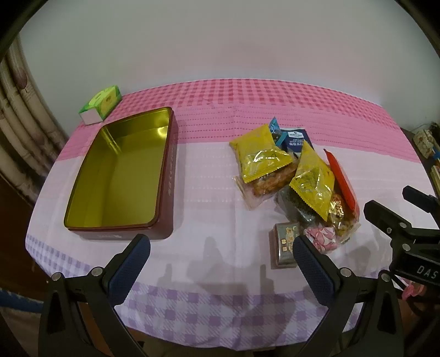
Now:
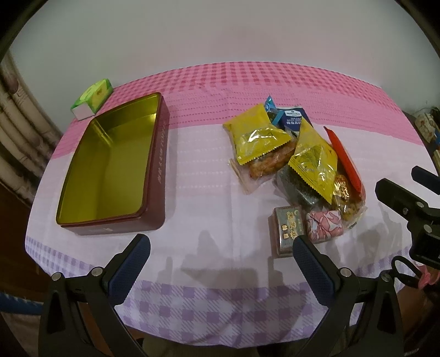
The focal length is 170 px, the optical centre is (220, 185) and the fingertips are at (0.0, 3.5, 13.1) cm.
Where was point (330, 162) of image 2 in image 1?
[327, 182]
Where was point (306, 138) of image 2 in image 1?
[306, 160]
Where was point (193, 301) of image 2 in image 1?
[197, 306]
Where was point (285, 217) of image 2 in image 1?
[285, 232]
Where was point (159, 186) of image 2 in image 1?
[169, 199]
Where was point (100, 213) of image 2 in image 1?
[106, 218]
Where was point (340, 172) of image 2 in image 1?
[336, 192]
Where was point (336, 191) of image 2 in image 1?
[332, 210]
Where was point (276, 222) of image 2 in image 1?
[276, 236]
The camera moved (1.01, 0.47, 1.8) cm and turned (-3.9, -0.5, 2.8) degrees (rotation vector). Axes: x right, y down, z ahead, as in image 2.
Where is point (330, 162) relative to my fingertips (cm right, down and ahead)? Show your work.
Match in image 1: (327, 182)
Lens distortion: too large to triangulate
Estimated depth: about 16.9 cm
Right of the camera: about 13.0 cm
Down from the camera: about -2.8 cm
From the fingertips = (right, down, depth) - fingertips = (13.0, -2.8, 16.9) - (0.0, 3.5, 13.1) = (13.0, -6.3, 3.8) cm
Would closing now pinch that exact spot? no
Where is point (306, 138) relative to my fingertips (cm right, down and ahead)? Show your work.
Match in image 1: (306, 160)
Lens distortion: too large to triangulate
Estimated depth: about 16.9 cm
Right of the camera: about 9.7 cm
Down from the camera: about -5.4 cm
From the fingertips = (right, down, depth) - fingertips = (9.7, -5.4, 16.9) - (0.0, 3.5, 13.1) = (9.7, -8.9, 3.8) cm
Would closing now pinch that exact spot? no
